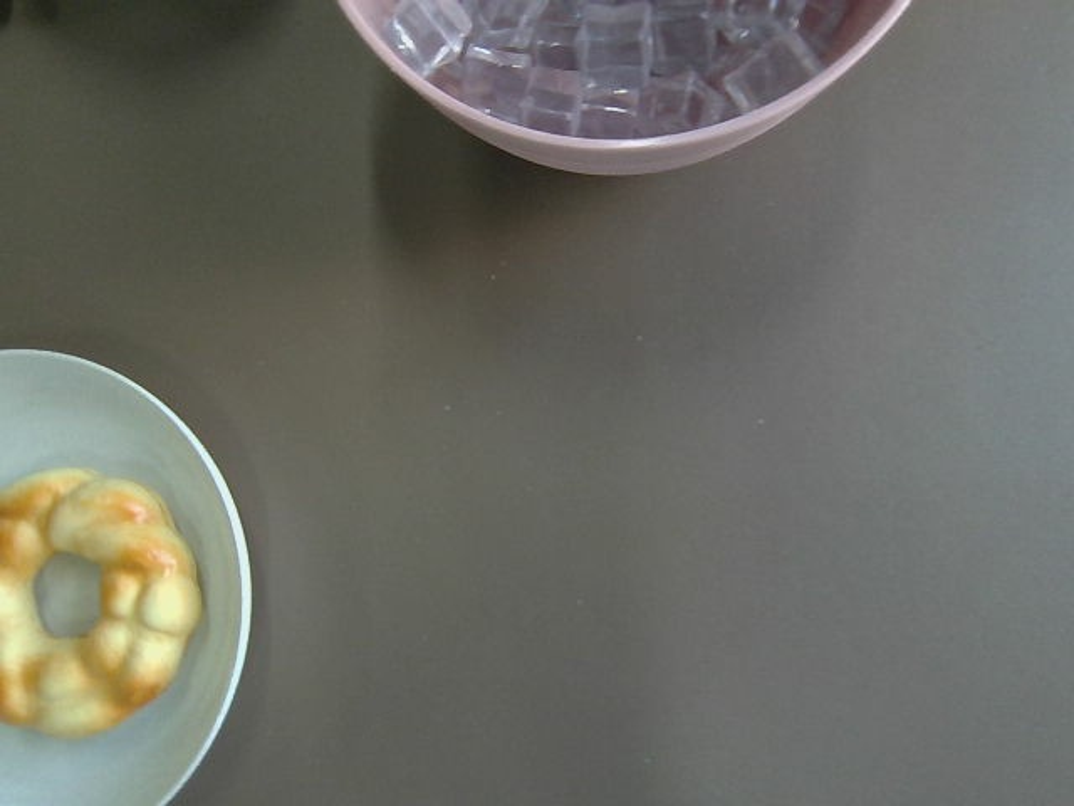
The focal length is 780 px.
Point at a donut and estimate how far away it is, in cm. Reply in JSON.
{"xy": [76, 687], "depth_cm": 31.2}
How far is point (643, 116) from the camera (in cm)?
26.8
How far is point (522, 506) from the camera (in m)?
0.313
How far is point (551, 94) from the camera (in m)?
0.273
